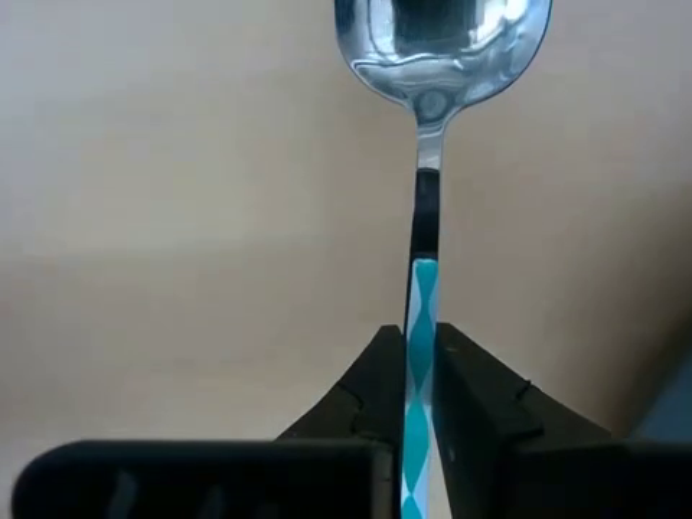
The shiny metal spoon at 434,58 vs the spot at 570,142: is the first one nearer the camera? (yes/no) Yes
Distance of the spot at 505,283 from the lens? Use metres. Approx. 0.155 m
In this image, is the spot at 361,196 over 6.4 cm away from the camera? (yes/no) Yes
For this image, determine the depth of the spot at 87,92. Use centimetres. Approx. 14.0 cm
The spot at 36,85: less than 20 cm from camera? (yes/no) Yes
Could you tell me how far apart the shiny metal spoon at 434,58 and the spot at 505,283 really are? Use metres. Approx. 0.087 m
